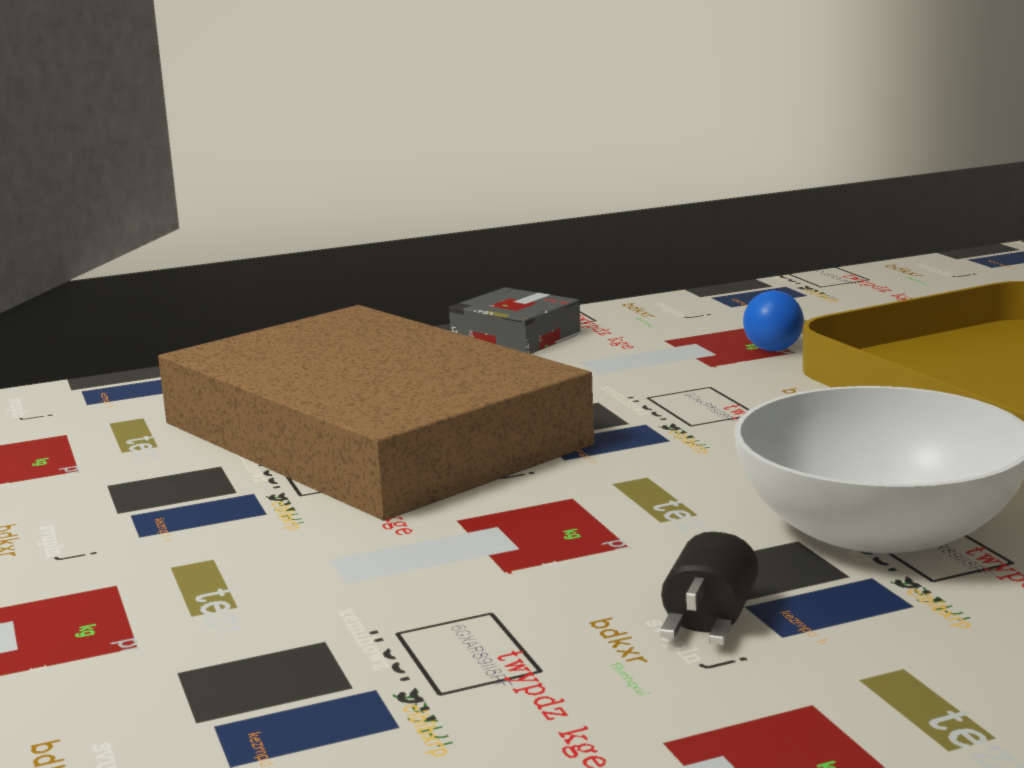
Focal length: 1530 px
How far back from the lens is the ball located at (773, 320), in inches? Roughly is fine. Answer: Looks like 42 inches.
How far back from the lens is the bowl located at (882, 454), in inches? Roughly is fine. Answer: Looks like 33 inches.
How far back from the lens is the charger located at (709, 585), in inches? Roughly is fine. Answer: Looks like 27 inches.
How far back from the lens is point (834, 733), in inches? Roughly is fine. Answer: Looks like 24 inches.
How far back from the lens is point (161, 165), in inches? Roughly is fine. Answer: Looks like 234 inches.
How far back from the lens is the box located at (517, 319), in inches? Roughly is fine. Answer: Looks like 43 inches.
